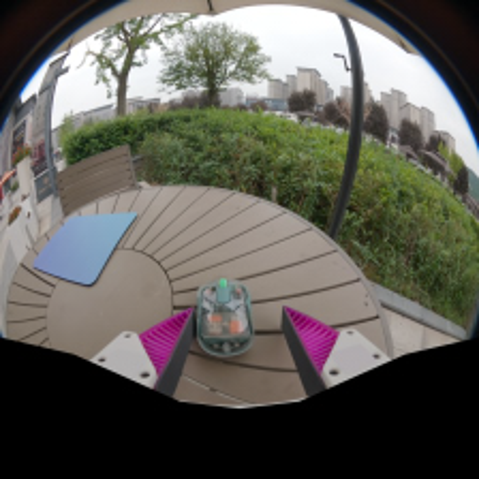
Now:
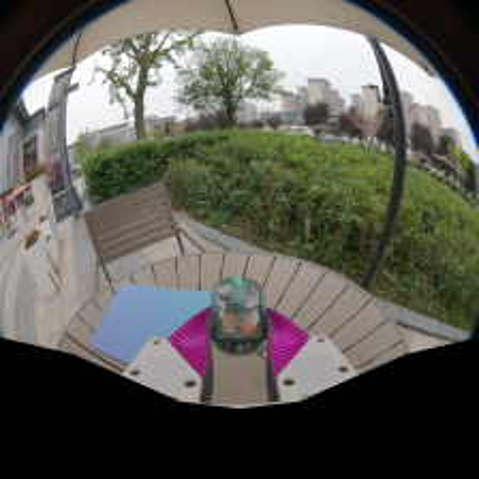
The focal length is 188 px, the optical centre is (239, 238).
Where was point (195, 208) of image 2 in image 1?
[166, 180]
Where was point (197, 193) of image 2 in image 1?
[169, 165]
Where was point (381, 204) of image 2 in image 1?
hidden
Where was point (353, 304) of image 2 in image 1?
[286, 228]
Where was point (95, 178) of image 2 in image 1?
[74, 154]
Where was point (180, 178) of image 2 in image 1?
[154, 152]
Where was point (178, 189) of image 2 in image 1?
[151, 162]
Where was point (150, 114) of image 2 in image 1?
[135, 95]
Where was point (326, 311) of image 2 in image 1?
[248, 229]
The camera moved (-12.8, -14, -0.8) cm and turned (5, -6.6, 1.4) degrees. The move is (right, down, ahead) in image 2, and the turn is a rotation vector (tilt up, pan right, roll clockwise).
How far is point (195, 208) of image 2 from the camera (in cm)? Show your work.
Same point in image 1: (166, 180)
Lens distortion: too large to triangulate
Estimated depth: about 240.2 cm
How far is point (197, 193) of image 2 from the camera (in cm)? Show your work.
Same point in image 1: (169, 165)
Lens distortion: too large to triangulate
Estimated depth: about 231.9 cm
